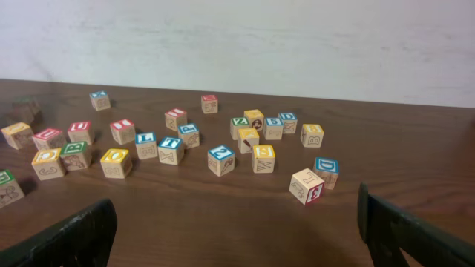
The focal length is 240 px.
> Which has fewer pixel columns between it and the image's left edge: the yellow-faced cube at (17, 133) or the wooden cube at (306, 188)?
the yellow-faced cube
> In a horizontally mirrored copy of this shot, the yellow-faced cube at (17, 133) sits on which side of the wooden cube at (306, 188), right or left?
right
